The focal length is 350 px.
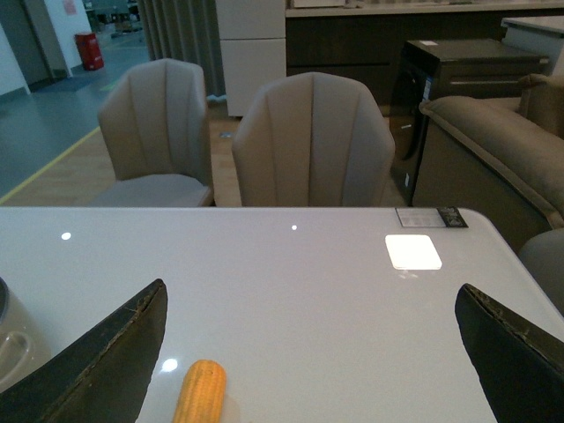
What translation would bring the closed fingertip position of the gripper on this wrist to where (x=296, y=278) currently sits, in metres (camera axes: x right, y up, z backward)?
(0.017, -0.090, -0.521)

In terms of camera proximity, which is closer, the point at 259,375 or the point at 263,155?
the point at 259,375

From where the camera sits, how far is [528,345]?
7.4 centimetres

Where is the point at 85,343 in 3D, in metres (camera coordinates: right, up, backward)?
(-0.041, -0.027, -0.073)

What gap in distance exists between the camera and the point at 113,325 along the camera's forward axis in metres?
0.078

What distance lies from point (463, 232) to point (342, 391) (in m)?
0.458

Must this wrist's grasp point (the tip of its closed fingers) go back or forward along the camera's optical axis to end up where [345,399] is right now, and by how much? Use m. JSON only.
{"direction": "forward", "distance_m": 0.335}

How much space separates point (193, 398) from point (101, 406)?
1.147ft

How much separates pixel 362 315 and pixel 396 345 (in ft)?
0.223

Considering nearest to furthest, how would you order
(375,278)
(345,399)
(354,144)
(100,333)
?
(100,333)
(345,399)
(375,278)
(354,144)

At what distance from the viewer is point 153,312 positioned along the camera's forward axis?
89 millimetres

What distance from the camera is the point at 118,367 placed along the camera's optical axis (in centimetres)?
7.5

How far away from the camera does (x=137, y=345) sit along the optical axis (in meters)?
0.082

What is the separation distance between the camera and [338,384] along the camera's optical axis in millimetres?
452

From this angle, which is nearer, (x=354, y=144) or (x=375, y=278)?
(x=375, y=278)

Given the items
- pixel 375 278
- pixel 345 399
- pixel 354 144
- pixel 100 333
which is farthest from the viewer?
pixel 354 144

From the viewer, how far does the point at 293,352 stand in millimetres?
492

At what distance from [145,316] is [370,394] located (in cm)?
43.5

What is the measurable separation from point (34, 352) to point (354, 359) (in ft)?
1.288

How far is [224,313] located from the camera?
1.822ft

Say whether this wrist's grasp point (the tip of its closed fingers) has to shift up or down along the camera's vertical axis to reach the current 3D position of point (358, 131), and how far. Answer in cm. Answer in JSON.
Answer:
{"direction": "up", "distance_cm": 25.5}

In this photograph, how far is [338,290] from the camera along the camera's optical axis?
597 mm

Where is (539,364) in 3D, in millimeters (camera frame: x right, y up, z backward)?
(53, -31, -71)

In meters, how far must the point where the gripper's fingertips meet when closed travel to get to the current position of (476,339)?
0.045

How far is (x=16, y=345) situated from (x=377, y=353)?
437 mm

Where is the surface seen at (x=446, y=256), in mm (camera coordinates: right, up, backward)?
(313, -77, -667)

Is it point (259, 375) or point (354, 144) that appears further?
point (354, 144)
